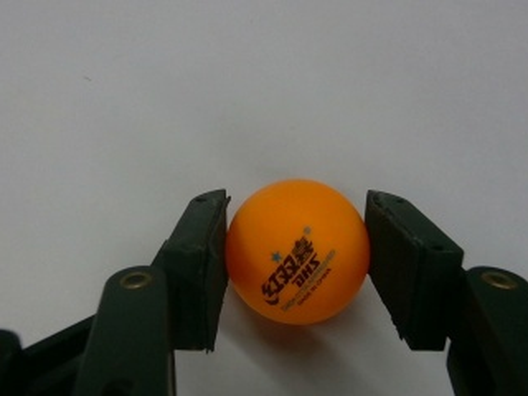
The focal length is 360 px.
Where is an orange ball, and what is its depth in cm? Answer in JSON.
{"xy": [297, 240], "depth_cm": 7.0}
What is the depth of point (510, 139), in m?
0.15
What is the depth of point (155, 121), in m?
0.14
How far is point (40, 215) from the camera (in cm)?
11.9
